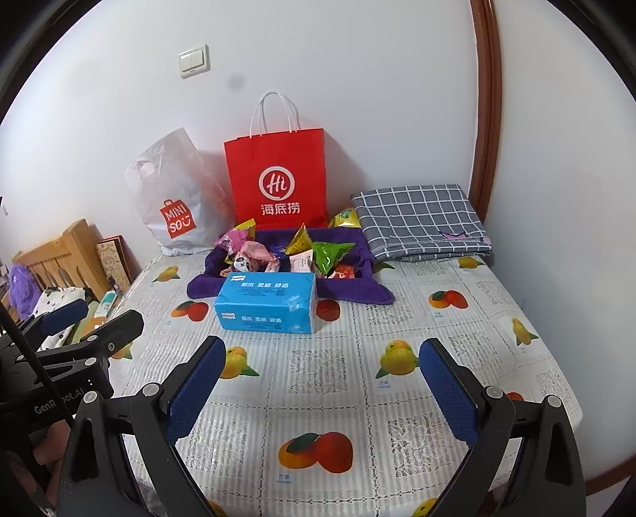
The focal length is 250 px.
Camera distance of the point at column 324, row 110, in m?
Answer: 0.525m.
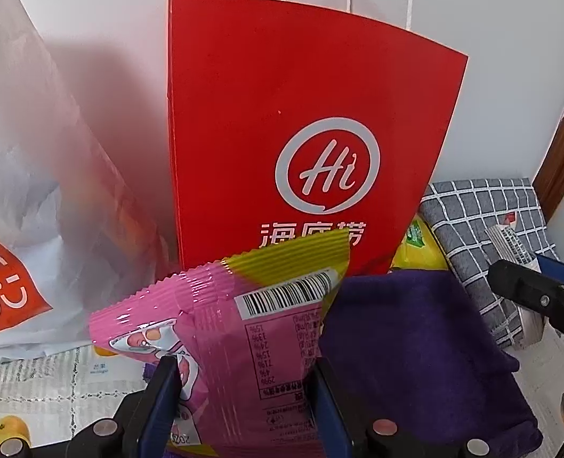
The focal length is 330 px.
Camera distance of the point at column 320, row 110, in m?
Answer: 0.209m.
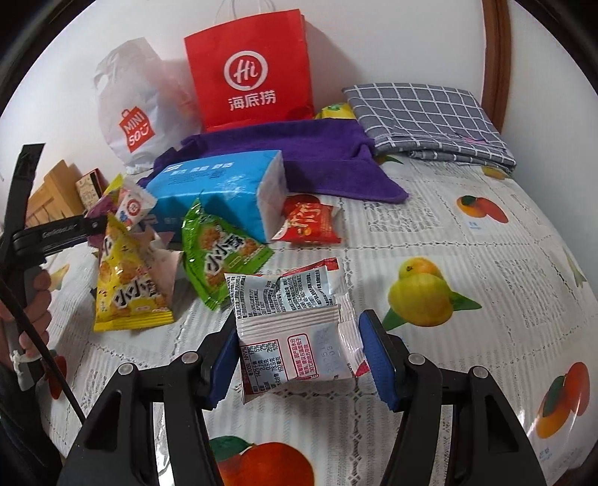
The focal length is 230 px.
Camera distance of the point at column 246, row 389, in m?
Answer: 0.090m.
